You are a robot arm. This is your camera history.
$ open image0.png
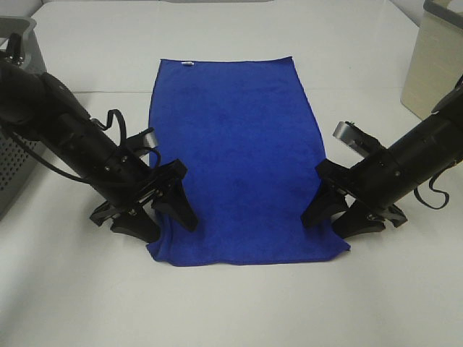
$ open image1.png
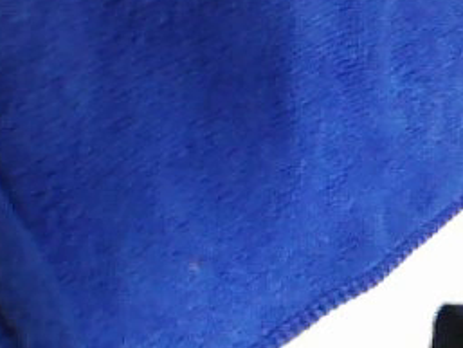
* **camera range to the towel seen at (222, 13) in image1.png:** 11.4 centimeters
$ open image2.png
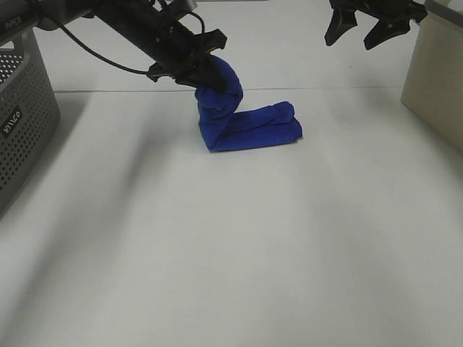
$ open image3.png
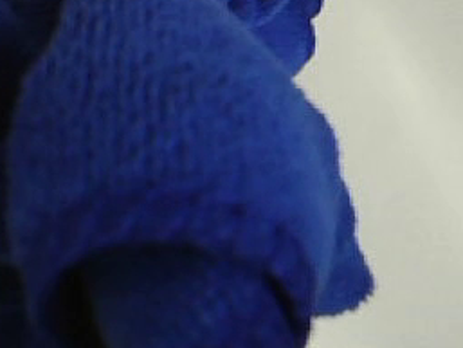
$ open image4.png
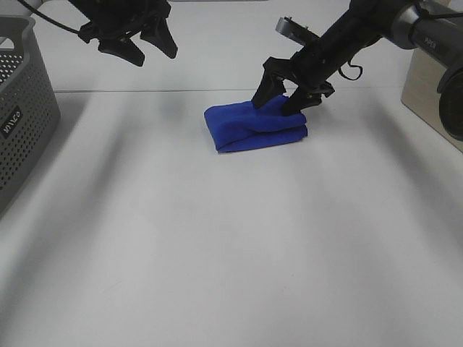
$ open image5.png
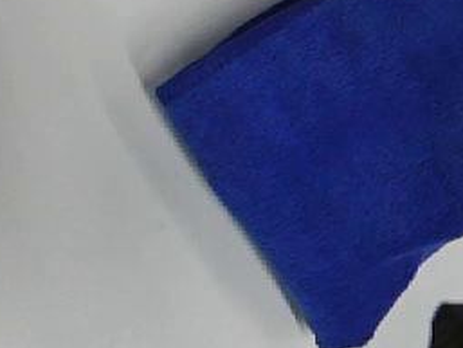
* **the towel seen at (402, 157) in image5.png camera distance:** 30.3 centimeters
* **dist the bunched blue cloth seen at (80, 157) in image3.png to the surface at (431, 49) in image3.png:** 27.2 centimeters
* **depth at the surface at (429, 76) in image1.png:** 15.4 centimeters
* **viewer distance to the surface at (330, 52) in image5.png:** 29.5 centimeters
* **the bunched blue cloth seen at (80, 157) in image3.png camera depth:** 8.6 centimeters
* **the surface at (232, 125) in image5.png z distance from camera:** 28.6 centimeters
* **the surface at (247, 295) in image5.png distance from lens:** 30.5 centimeters
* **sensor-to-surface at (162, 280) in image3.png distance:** 8.5 centimeters
